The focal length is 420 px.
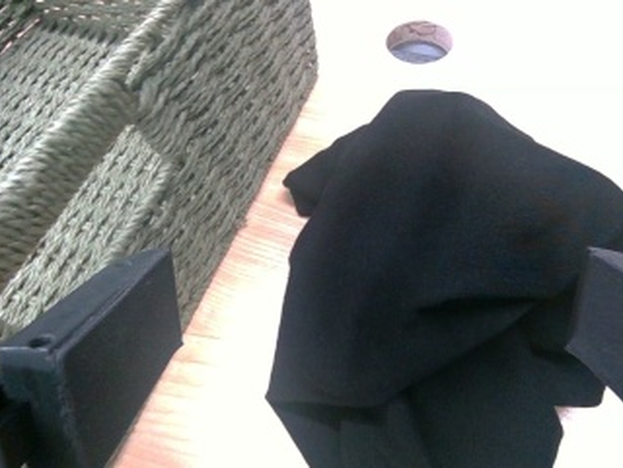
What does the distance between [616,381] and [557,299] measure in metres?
0.060

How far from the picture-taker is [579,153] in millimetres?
244

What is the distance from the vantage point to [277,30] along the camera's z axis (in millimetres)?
232

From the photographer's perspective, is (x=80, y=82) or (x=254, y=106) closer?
(x=254, y=106)

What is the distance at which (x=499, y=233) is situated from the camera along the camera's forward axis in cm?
12.8

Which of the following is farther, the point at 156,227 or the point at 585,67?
the point at 585,67

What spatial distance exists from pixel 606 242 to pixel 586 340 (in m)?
0.054

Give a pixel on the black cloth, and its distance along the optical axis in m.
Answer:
(450,264), 0.131 m

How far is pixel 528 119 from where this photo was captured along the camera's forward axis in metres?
0.261

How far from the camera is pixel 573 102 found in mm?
263

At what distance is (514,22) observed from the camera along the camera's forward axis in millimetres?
307

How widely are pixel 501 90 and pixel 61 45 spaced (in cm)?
34.1

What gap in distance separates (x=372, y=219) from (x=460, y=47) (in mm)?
219

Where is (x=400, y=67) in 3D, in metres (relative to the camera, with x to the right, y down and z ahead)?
(0.064, -0.119, 0.299)

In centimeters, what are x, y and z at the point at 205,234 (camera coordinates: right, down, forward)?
(-5.3, 0.1, 21.8)

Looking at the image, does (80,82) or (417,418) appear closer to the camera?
(417,418)

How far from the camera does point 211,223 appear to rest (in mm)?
219

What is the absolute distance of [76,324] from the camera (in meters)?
0.064
